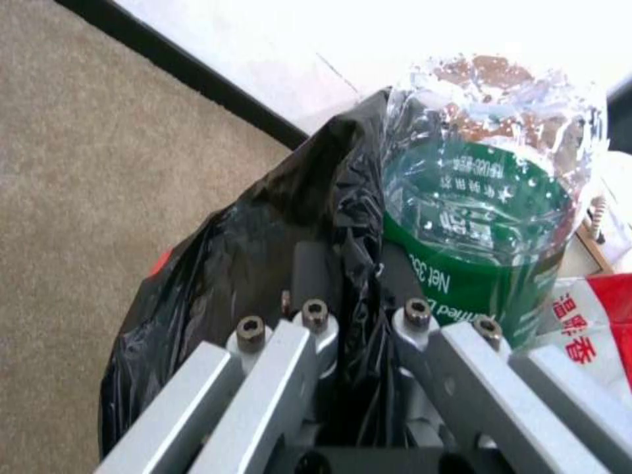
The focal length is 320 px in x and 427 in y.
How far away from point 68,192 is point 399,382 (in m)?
0.523

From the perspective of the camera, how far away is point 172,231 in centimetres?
54.4

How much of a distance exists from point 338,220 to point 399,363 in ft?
0.134

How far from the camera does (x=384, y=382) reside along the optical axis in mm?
96

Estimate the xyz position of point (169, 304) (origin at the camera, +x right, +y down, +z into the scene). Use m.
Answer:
(-0.060, 0.021, 0.134)

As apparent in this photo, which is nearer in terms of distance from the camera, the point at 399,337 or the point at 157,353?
the point at 399,337

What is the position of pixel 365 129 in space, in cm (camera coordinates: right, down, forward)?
(2.1, -3.3, 13.4)

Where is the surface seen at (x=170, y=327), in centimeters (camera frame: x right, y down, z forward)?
(-5.8, 2.8, 13.0)

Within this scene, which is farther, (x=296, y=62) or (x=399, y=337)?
(x=296, y=62)

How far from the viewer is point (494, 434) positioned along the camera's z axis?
66 millimetres

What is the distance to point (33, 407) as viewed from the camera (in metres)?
0.366

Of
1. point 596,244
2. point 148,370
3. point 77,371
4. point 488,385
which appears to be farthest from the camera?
point 596,244

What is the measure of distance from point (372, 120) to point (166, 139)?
55.5cm

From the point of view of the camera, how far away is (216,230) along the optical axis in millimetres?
148

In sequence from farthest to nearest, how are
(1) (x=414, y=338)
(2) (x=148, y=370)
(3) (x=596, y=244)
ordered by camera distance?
(3) (x=596, y=244) → (2) (x=148, y=370) → (1) (x=414, y=338)

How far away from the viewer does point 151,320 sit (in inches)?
5.12

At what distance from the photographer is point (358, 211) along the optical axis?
0.115m

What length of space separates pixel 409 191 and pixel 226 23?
607 mm

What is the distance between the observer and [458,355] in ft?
0.250

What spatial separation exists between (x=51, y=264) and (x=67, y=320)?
5.8 cm

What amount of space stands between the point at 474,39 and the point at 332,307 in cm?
74.8

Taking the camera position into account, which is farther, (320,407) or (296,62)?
(296,62)

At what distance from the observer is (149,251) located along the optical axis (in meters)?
0.504
